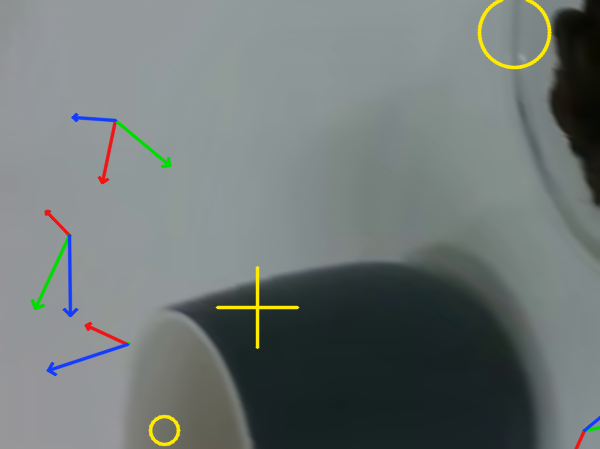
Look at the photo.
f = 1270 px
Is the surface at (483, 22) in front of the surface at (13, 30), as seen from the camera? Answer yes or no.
yes
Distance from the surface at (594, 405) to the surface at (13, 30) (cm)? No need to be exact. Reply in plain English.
It comes to 42 centimeters.
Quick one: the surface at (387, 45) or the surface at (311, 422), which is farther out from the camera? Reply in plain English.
I'd go with the surface at (387, 45).
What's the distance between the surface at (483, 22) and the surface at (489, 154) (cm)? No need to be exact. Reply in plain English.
Approximately 4 centimeters.
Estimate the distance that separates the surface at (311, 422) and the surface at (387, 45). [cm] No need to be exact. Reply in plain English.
About 13 centimeters.
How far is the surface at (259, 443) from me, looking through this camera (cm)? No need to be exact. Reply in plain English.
Approximately 29 centimeters.
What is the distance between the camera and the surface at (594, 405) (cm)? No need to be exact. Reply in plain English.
Roughly 32 centimeters.
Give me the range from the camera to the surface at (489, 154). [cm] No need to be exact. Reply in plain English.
35 centimeters, roughly.
